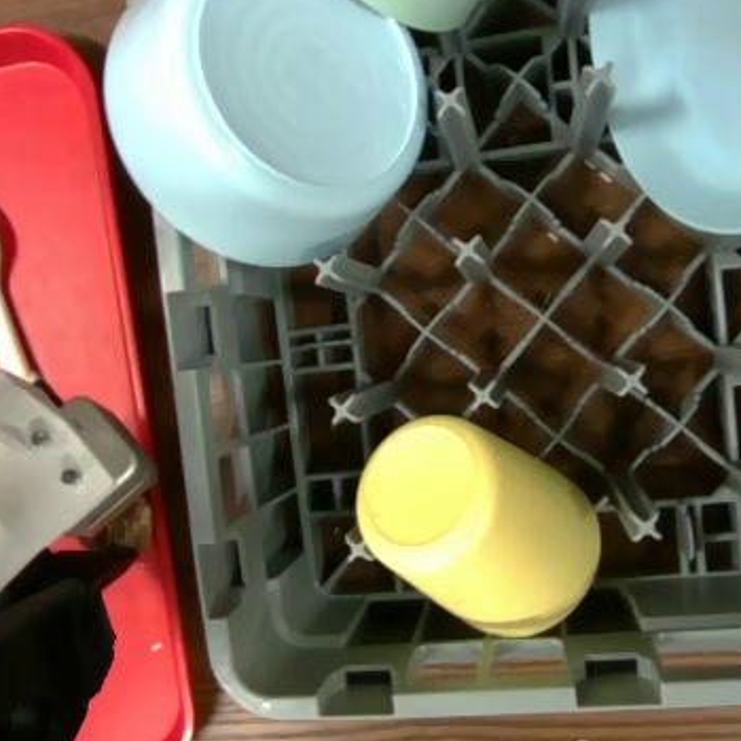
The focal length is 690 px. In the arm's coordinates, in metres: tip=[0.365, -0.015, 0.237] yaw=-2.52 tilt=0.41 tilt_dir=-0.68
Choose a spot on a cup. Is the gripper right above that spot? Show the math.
Cup: pixel (477, 521)
Going straight down, the gripper lands at: (474, 453)
Error right in the picture: about 0.002 m
Error up in the picture: about -0.021 m
Picture right, in the arm's axes = (cos(yaw), sin(yaw)) = (cos(-2.52), sin(-2.52)) = (-0.813, -0.582)
Picture up, in the arm's axes = (-sin(yaw), cos(yaw)) = (0.582, -0.813)
Move = error right * picture right + error up * picture up = 0.002 * (-0.813, -0.582) + (-0.021) * (0.582, -0.813) = (-0.014, 0.016) m
New position = tip + move = (0.365, -0.015) + (-0.014, 0.016) = (0.351, 0.001) m
Length of the move = sqrt((-0.014)^2 + 0.016^2) = 0.021 m
Lined up (within 0.02 m)? 0.021 >= 0.02, so no
